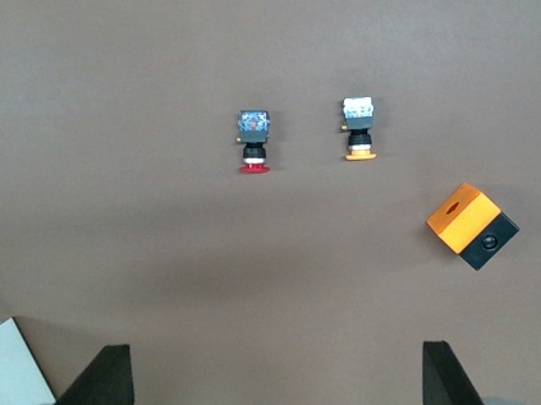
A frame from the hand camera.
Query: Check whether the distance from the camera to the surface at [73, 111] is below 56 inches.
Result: yes
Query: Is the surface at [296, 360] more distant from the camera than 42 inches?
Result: no
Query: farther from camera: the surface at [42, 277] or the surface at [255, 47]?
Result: the surface at [42, 277]
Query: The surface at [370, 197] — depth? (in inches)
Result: 25.3 inches
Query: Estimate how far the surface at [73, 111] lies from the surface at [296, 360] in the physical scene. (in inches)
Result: 17.8 inches
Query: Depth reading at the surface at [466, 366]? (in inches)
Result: 26.7 inches
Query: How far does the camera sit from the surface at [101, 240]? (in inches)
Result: 27.4 inches
